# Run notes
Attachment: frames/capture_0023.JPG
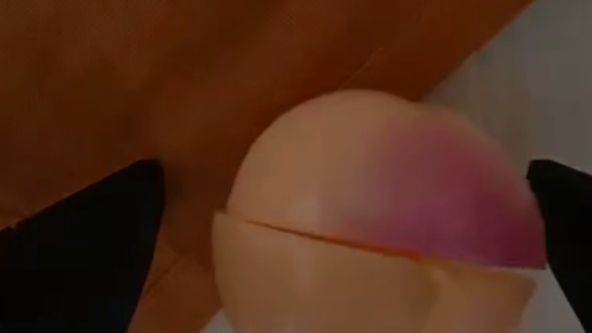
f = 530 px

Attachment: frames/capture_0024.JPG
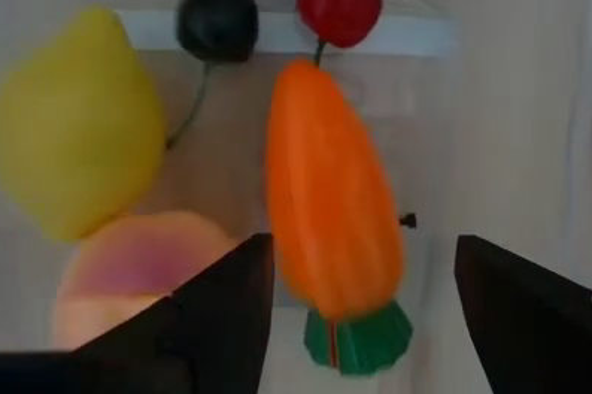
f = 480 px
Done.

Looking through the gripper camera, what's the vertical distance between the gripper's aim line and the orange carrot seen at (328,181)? Up: 1.4 cm.
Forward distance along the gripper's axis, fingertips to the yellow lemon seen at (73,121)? Approximately 1.2 cm.
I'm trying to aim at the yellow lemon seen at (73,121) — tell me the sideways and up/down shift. Left: 6.8 cm, up: 3.0 cm.
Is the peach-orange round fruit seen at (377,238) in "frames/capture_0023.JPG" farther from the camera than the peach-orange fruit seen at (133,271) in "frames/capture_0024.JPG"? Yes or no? No.
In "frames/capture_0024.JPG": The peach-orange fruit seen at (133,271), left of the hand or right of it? Left.
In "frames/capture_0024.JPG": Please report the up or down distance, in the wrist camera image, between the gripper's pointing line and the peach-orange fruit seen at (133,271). Down: 0.7 cm.
